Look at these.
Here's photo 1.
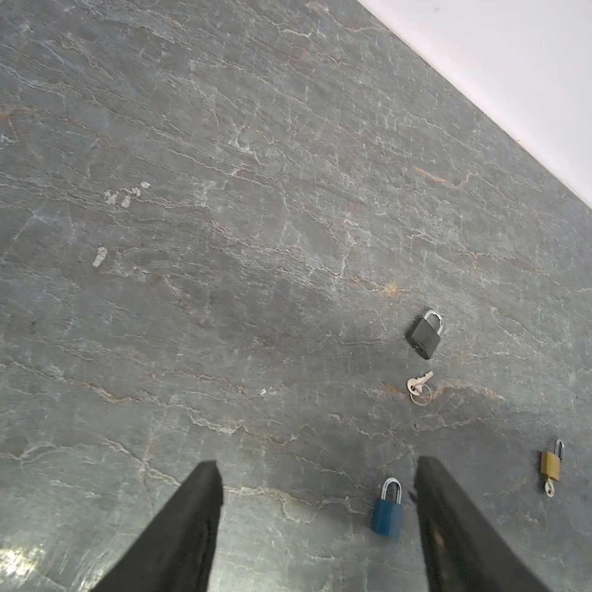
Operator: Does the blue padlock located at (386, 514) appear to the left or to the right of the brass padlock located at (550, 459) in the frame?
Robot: left
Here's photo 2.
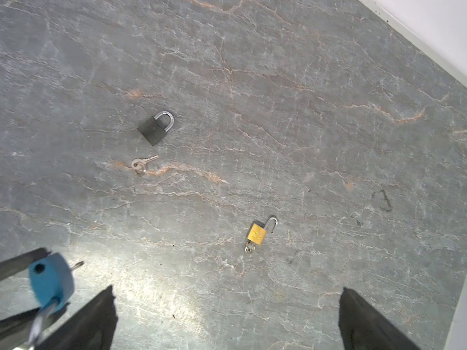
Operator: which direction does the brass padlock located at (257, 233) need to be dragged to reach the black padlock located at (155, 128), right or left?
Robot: left
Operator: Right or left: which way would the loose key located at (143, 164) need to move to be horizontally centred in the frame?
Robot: right
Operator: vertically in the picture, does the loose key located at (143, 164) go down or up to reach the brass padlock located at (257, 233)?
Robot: down
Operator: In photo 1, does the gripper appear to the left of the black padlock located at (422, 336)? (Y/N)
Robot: Y
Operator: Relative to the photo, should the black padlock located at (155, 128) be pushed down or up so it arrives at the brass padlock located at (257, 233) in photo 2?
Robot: down
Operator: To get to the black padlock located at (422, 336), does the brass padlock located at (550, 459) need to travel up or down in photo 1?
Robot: up
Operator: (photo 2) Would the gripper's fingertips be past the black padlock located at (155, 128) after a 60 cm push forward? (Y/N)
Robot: Y
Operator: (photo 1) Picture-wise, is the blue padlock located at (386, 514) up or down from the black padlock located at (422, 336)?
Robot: down
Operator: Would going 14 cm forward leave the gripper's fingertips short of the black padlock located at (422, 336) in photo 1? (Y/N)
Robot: Y
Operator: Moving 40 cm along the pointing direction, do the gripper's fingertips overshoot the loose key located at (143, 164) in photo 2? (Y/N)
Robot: Y
